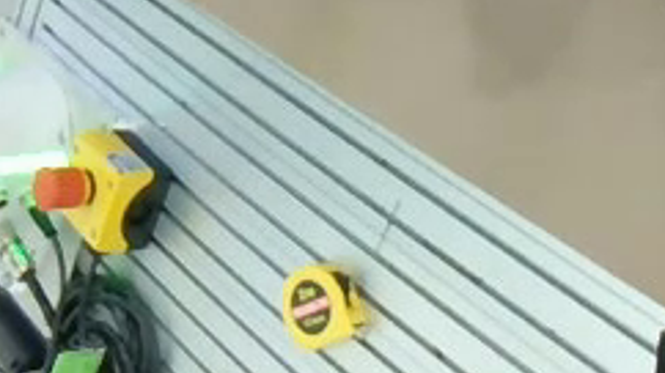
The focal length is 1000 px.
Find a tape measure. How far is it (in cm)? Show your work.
Pixel: (325, 311)
Edges: (306, 267), (335, 344)
Apparent size = √((335 − 306)² + (344 − 267)²) = 82 px
True size ≈ 5.8 cm
Depth = focal length × true size ÷ apparent size = 1000 × 5.8 ÷ 82 = 70.7 cm
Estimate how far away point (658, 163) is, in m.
0.409
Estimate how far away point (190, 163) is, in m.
0.806
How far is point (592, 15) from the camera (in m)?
0.431
